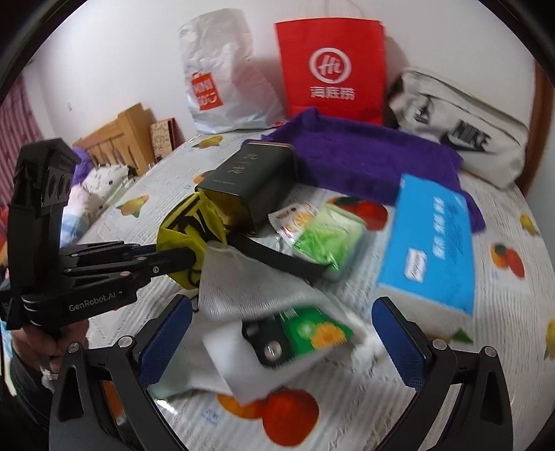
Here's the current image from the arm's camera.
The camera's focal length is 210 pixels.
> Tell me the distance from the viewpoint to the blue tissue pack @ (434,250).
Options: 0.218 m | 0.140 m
0.140 m
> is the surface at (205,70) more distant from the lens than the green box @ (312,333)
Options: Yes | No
Yes
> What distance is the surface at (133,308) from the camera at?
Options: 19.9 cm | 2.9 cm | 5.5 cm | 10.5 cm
19.9 cm
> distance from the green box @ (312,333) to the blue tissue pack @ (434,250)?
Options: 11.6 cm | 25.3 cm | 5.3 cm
11.6 cm
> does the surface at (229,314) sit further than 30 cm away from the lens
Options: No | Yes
No
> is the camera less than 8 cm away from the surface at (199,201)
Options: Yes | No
No
